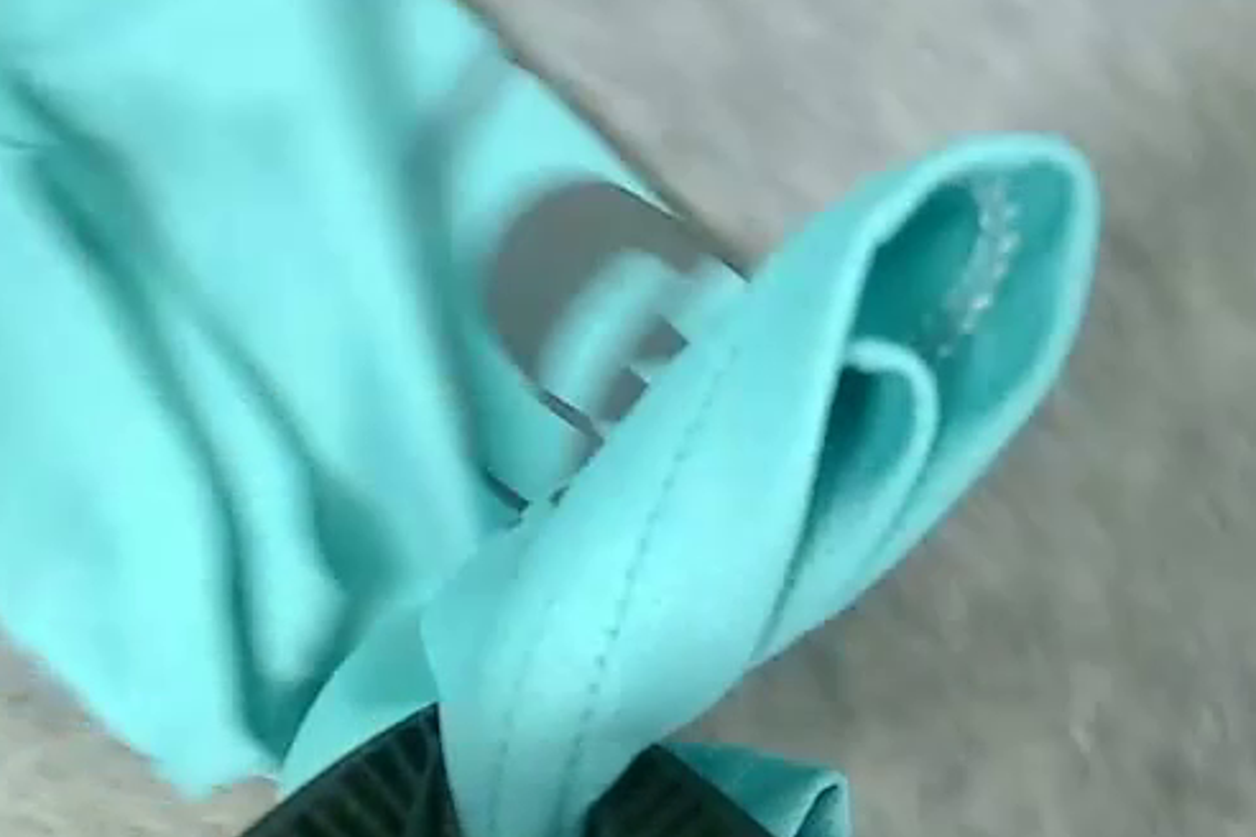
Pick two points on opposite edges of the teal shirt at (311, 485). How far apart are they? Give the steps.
True size ≈ 15.6 cm
Edges: (221, 781), (458, 5)
Size in the image = sqrt((458 - 221)^2 + (781 - 5)^2) = 811 px
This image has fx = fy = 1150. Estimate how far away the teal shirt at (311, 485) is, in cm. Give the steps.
Depth = focal length * true size / size in the image = 1150 * 15.6 / 811 = 22.1 cm
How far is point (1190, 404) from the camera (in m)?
0.233
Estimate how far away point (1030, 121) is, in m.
0.214
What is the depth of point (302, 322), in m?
0.211
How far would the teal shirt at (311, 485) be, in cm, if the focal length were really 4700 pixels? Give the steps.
Depth = focal length * true size / size in the image = 4700 * 15.6 / 811 = 90.4 cm
